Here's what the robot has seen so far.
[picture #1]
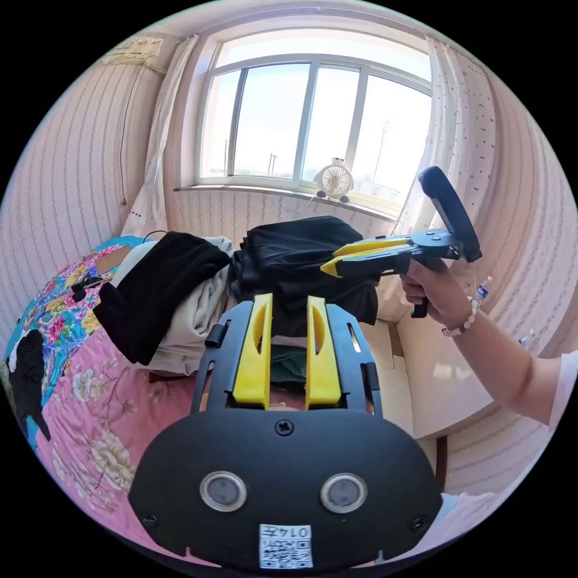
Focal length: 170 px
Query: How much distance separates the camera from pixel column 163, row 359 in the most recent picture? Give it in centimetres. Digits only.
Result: 19.6
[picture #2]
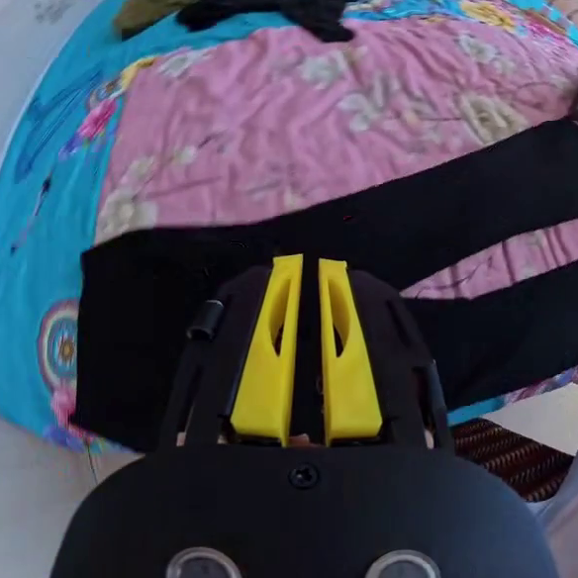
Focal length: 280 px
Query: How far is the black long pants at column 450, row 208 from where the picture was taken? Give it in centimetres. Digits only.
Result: 39.5
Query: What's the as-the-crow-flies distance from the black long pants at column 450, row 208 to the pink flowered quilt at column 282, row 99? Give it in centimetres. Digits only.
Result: 38.1
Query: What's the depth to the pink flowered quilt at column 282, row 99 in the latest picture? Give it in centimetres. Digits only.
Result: 47.2
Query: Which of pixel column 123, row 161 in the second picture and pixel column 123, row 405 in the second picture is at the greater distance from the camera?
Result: pixel column 123, row 161 in the second picture
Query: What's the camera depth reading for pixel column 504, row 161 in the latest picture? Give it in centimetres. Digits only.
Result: 39.5
